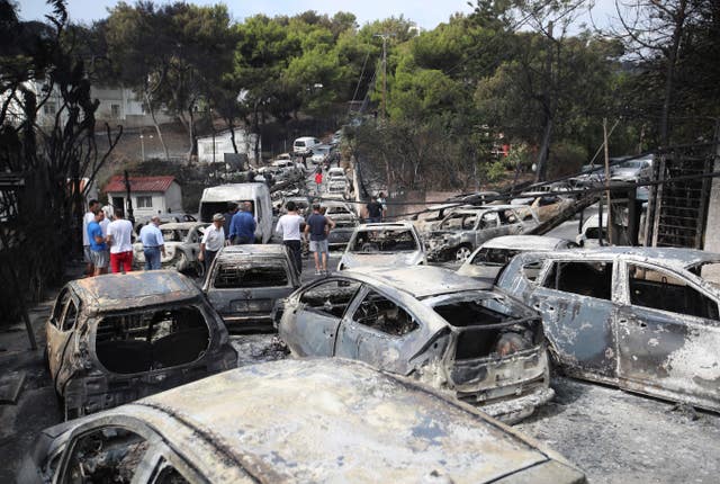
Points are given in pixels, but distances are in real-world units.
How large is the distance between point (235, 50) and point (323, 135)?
56.0 feet

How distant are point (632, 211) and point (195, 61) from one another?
141 ft

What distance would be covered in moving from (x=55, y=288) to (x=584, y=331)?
1200cm

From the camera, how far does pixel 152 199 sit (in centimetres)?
3725

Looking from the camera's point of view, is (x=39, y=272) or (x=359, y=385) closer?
(x=359, y=385)

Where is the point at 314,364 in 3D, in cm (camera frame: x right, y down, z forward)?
(-25, 66, 347)

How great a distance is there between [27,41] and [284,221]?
9500 millimetres

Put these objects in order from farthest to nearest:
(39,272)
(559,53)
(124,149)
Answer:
(124,149)
(559,53)
(39,272)

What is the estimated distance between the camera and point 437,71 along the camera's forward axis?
46.4 metres

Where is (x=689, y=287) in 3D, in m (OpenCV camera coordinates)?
(3.53, 0.49, 6.84)

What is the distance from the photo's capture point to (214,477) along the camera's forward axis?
2361 mm

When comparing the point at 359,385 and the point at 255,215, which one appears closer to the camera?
the point at 359,385

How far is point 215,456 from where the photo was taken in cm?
246

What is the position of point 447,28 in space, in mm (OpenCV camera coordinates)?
(7220, -17653, 52812)

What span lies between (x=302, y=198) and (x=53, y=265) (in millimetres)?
14686

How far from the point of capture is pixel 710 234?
438 inches

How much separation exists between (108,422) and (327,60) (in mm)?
61876

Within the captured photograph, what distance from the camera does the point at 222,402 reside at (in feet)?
9.64

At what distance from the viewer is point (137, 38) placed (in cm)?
4819

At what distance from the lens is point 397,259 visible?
12.2 m

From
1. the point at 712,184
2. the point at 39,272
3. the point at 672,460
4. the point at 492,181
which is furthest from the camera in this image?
the point at 492,181

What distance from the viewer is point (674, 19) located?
566 inches

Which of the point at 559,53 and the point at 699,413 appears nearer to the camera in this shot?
the point at 699,413
